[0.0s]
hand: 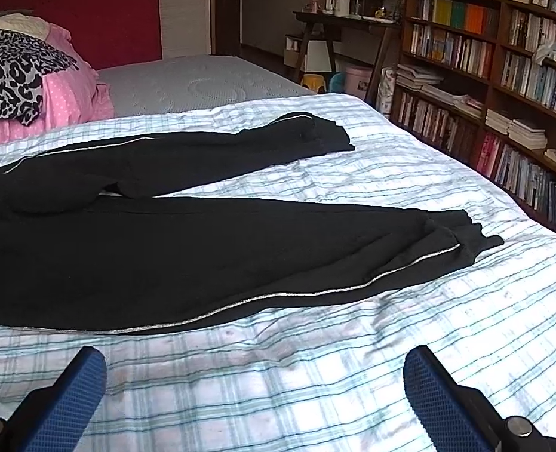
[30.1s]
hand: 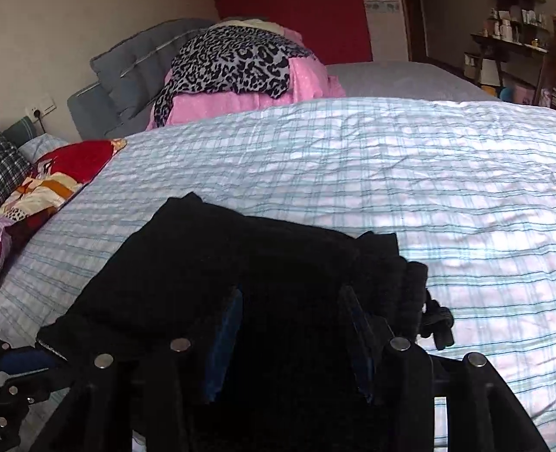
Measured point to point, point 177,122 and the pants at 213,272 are 95.6 centimeters apart.
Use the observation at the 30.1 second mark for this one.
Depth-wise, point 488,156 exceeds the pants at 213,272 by 12.2 centimeters.
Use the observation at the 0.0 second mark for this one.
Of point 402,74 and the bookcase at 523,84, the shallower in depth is the bookcase at 523,84.
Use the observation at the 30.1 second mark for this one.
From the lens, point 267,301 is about 17.1 centimeters away.
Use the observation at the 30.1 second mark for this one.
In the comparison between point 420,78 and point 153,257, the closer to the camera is point 153,257.
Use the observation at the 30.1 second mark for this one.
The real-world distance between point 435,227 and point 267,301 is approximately 19.6 centimeters.
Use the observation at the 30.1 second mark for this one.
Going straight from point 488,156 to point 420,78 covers 151.6 centimeters.
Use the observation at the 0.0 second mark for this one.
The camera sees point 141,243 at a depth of 39.7 centimeters.
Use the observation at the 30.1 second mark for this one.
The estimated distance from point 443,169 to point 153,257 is 38.2 centimeters.
